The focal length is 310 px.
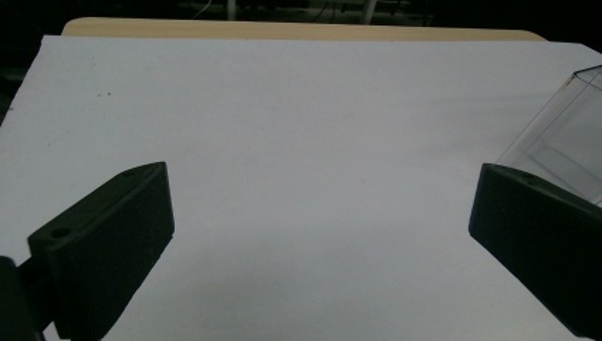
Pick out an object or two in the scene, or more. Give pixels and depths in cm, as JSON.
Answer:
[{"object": "box", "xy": [567, 134], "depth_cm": 17.9}]

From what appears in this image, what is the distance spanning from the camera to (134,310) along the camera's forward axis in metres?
0.15

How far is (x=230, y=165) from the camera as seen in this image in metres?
0.23

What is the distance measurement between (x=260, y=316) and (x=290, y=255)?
0.04m

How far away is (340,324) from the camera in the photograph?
0.16 metres

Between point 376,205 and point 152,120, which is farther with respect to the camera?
point 152,120

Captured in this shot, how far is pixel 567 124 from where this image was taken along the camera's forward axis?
0.585ft

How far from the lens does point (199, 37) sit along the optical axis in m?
0.39

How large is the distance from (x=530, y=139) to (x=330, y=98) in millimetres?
169

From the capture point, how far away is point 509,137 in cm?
30.9

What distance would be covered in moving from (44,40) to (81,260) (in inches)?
14.10

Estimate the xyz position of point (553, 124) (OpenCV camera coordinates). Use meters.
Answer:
(0.154, -0.028, 0.185)

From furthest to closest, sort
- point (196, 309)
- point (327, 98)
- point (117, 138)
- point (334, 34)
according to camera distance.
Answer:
point (334, 34) > point (327, 98) > point (117, 138) > point (196, 309)

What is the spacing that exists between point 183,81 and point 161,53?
6.0 centimetres

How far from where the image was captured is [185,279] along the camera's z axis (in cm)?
16.7

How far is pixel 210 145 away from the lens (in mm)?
238

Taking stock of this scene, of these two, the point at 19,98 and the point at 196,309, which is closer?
the point at 196,309

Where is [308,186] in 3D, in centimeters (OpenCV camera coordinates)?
(0.7, 1.2, 22.5)
